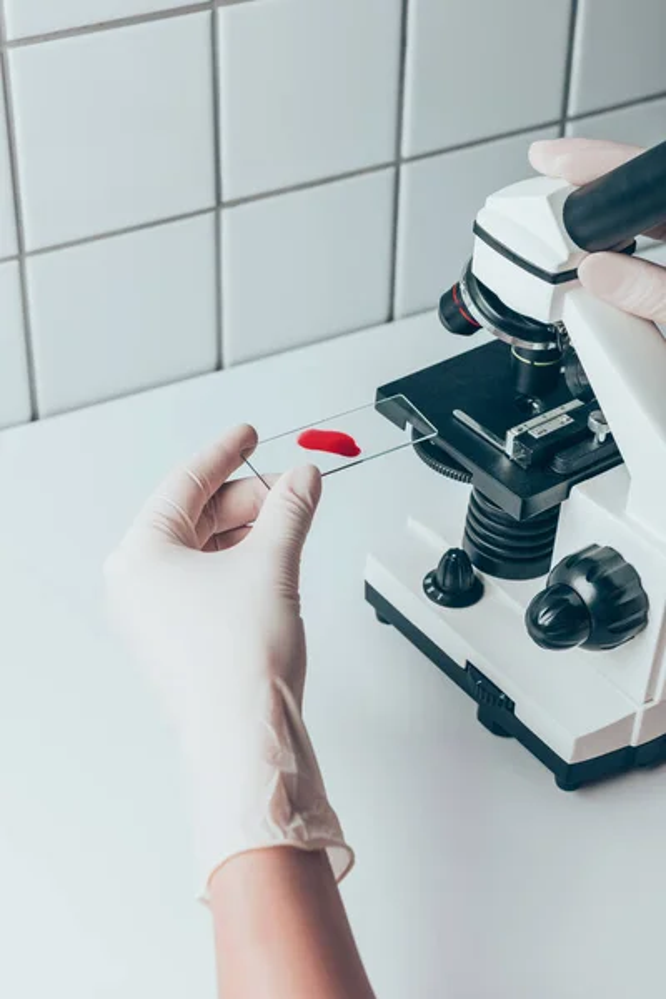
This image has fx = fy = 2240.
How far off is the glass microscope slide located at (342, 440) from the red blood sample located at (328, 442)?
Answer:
0.2 inches.
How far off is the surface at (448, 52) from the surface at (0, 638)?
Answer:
14.0 inches.
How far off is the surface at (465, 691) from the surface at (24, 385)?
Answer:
10.4 inches.
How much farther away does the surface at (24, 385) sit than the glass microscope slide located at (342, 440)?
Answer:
5.4 inches.
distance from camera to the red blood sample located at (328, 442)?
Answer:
35.4 inches.
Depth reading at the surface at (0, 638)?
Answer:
36.8 inches.
